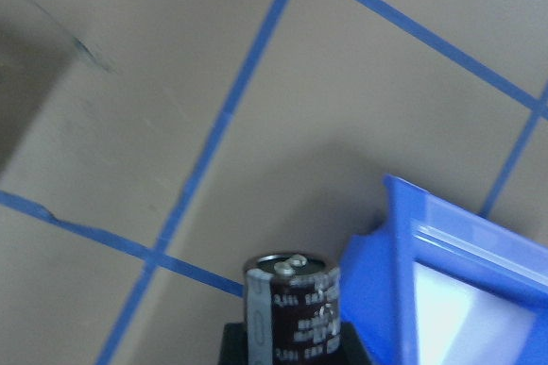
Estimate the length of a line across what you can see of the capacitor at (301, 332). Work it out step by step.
True span ≈ 2.8 cm
Opposite edges: (247, 332), (338, 332)
Span in the image = 338 - 247 = 91 px
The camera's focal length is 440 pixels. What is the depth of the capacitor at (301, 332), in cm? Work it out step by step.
Depth = focal length * true span / span in the image = 440 * 2.8 / 91 = 13.5 cm
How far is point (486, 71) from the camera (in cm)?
35.6
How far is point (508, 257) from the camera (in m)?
0.327
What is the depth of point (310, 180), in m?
0.336
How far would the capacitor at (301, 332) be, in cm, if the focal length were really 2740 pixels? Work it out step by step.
Depth = focal length * true span / span in the image = 2740 * 2.8 / 91 = 84.3 cm
